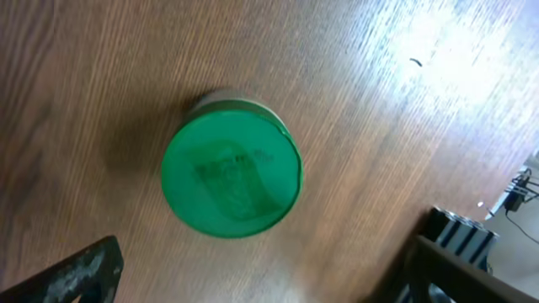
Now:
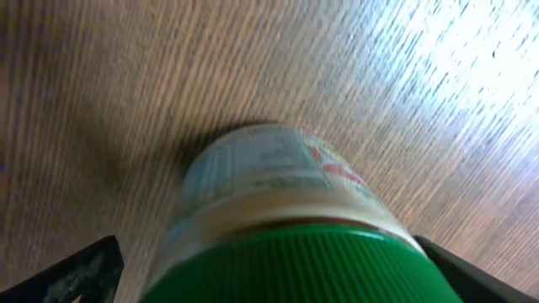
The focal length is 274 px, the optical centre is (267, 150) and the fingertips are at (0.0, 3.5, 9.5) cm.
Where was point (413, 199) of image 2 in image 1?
[318, 135]
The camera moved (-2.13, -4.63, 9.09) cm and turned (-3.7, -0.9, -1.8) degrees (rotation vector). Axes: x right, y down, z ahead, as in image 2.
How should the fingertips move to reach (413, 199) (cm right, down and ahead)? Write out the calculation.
Match in image 1: (318, 135)
Lens distortion: small
Corrected for the turn = (318, 135) rotated by (3.7, 0.9, 1.8) degrees = (323, 119)
Shift in x = 323 - 413 = -90 px
Pixels from centre = 323 - 267 = 56 px
Depth = (focal length * move right - pixels from centre * move ahead) / shift = (274 * (-2.13) - 56 * 9.09) / (-90) = (-583.62 - 509.04) / (-90) = -1092.66 / (-90) = 12.1 cm
Right of the camera = (x - centre x) * depth / focal length = (413 - 267) * 12.1 / 274 = 6.4 cm
Down from the camera = (y - centre y) * depth / focal length = (199 - 150) * 12.1 / 274 = 2.2 cm
From the fingertips = (right, down, depth) - fingertips = (6.4, 2.2, 12.1) - (0.0, 3.5, 9.5) = (6.4, -1.3, 2.6) cm
Between the fingers? no
